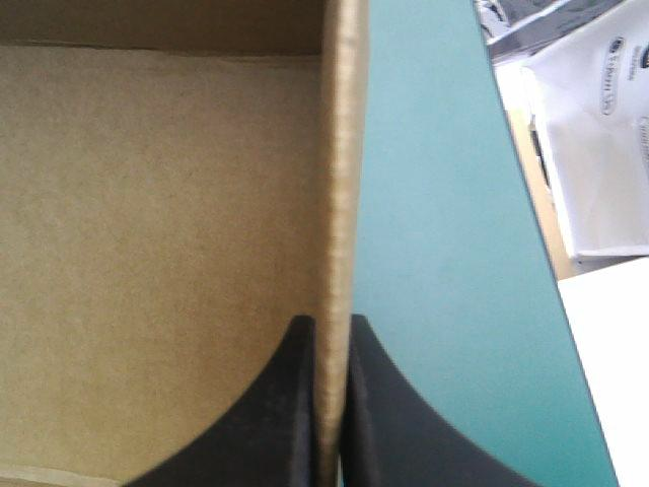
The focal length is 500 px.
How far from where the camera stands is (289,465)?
0.208ft

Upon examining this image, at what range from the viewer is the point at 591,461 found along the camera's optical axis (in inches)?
11.14

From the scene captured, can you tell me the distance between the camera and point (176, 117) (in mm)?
185

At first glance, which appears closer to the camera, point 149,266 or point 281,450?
point 281,450

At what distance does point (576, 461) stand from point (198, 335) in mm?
229

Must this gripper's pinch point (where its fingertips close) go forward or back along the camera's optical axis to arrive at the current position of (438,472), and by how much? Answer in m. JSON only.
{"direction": "back", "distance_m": 0.060}

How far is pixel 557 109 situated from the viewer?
0.515 meters

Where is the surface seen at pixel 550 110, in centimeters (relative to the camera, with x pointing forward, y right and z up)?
(52.5, 23.6, 11.4)

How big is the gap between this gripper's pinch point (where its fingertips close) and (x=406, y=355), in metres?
0.173

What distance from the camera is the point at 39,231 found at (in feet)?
0.635

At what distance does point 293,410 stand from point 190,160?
0.415 feet

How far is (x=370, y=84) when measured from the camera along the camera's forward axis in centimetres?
30.3

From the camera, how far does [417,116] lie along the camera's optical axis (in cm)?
30.3

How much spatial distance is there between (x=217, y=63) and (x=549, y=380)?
0.808 ft

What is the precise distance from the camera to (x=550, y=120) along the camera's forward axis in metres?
0.528

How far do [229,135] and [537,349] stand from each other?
21.6cm

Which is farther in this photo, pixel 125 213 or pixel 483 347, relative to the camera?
pixel 483 347

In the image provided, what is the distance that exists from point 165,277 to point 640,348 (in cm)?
44.5

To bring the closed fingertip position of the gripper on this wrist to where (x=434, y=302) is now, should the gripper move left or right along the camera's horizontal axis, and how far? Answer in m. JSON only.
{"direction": "right", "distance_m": 0.063}

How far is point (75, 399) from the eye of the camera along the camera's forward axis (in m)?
0.198

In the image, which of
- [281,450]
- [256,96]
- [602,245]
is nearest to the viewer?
[281,450]

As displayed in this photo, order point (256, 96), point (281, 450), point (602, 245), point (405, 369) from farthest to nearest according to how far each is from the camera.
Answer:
point (602, 245) > point (405, 369) > point (256, 96) > point (281, 450)

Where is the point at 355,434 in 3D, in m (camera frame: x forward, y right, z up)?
(0.076, 0.005, -0.032)

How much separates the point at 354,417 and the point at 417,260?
218mm

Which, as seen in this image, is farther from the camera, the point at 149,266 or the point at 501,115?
the point at 501,115

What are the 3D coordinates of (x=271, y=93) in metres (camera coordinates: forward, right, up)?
(0.181, -0.019, 0.046)

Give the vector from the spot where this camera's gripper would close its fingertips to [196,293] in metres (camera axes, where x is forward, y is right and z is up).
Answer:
(0.067, -0.049, 0.004)
